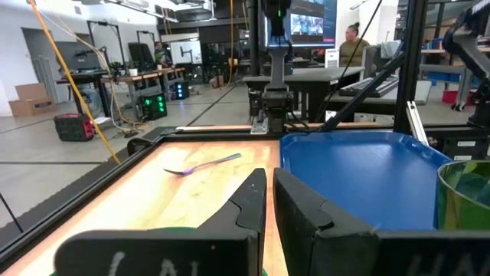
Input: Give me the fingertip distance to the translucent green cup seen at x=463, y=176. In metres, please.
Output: roughly 0.188 metres
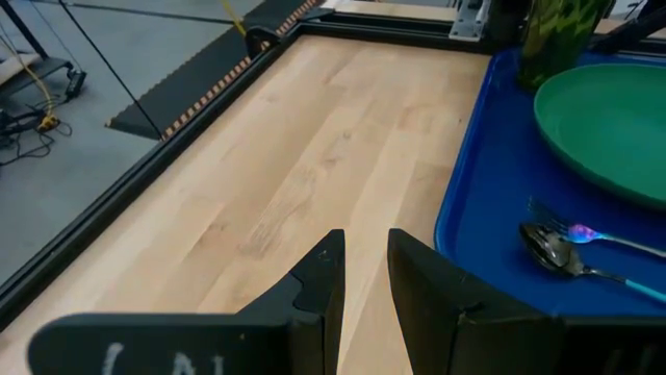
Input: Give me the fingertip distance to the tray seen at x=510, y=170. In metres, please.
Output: roughly 0.334 metres
